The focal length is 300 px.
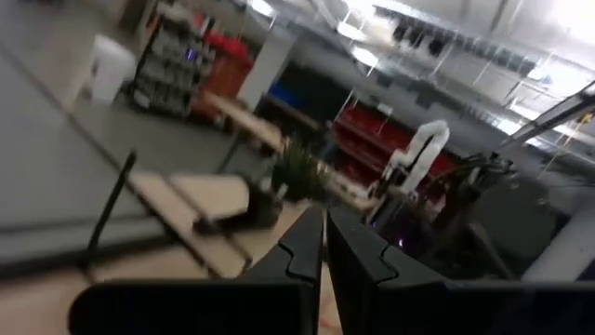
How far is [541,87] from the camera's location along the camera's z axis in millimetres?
3297

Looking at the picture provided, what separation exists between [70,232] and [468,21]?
416.4 cm

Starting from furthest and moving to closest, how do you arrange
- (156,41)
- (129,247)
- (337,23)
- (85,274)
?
(337,23), (156,41), (129,247), (85,274)

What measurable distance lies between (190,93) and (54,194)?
101.50 inches

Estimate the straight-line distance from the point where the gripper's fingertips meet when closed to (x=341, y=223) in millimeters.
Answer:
21

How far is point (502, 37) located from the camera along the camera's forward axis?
10.655 ft

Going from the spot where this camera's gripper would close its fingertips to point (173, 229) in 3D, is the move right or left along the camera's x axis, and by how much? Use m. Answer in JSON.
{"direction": "left", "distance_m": 0.146}

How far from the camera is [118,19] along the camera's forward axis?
15.520 ft

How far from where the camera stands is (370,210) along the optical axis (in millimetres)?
2270

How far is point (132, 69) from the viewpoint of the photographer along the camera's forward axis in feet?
11.33

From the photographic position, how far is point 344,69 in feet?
14.75

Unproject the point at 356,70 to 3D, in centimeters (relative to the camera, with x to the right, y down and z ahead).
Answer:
(84.6, -148.3, 445.2)

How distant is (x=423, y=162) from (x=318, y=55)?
9.523ft

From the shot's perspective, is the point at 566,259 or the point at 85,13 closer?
the point at 566,259

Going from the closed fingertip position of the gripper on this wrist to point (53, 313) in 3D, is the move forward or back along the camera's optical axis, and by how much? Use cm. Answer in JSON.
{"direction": "forward", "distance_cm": 20.9}

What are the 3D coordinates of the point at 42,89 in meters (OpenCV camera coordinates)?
(-2.453, -0.768, 2.839)

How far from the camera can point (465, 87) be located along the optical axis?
3855 mm

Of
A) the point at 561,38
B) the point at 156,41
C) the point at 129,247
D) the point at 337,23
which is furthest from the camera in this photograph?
the point at 337,23

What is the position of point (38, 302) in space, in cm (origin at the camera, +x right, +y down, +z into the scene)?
(-28.1, 14.3, 32.1)

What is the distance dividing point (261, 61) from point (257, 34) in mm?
455

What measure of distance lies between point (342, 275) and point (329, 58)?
4.82 m

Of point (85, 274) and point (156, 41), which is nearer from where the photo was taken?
point (85, 274)

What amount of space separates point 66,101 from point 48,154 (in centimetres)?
111.6

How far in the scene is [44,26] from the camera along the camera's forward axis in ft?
14.73

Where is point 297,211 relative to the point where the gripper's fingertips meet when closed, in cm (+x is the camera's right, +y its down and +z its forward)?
(-1.3, 6.2, 48.1)

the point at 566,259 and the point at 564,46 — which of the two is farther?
the point at 566,259

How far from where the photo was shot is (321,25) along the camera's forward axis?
4534 millimetres
